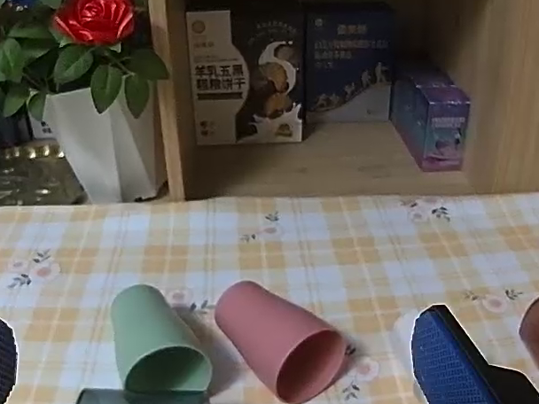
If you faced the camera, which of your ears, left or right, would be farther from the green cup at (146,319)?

Left

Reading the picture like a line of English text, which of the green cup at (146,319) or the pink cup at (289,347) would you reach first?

The green cup

